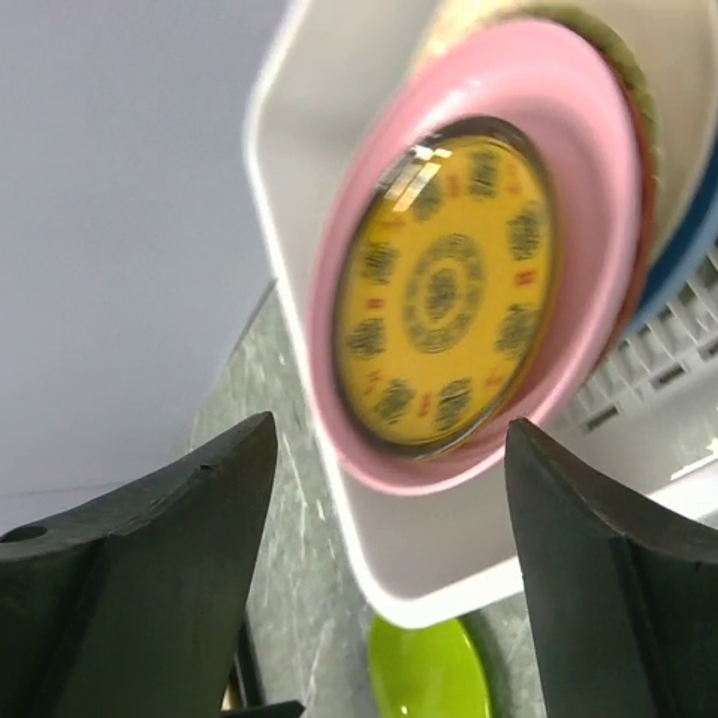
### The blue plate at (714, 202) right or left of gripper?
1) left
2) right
2

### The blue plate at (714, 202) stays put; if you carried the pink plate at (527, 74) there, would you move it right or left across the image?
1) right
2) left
1

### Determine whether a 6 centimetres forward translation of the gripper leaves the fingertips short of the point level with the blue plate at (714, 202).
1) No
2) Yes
2

